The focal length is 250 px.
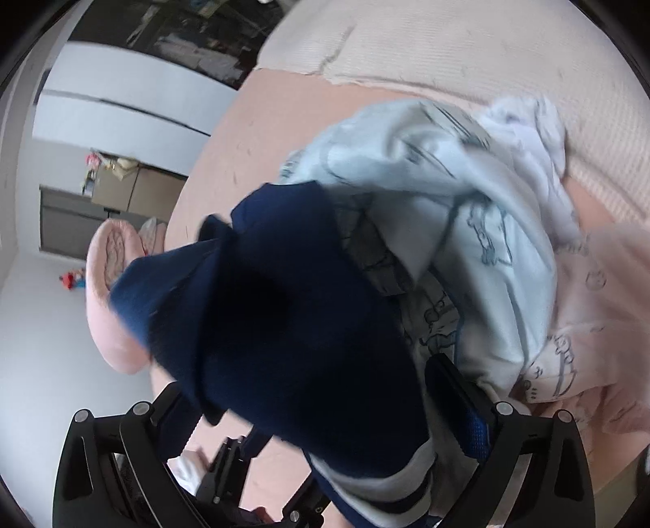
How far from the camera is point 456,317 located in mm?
96

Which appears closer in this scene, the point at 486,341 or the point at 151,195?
the point at 486,341

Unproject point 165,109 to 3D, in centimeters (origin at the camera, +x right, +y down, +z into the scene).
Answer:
(-110.7, -118.5, 119.0)

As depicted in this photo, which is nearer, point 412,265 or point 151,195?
point 412,265

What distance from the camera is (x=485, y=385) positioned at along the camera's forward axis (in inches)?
3.10

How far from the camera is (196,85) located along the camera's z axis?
1181mm

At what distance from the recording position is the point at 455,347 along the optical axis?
9.6 cm

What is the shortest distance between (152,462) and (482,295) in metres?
0.12

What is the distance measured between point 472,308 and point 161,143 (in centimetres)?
205.4

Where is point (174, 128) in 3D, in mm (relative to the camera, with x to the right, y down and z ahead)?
(-1081, -1089, 1333)

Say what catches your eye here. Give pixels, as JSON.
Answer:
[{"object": "pale blue printed garment", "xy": [426, 195]}, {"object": "cream blanket", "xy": [487, 48]}, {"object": "navy garment", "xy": [284, 325]}]

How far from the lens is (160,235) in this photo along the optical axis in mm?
1159

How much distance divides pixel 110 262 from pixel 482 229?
129.3cm

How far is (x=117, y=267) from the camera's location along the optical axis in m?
0.87

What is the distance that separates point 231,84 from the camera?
1312mm

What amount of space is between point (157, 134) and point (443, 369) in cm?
204.5

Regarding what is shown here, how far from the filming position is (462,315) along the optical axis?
0.306 feet

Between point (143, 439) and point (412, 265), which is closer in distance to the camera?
point (143, 439)
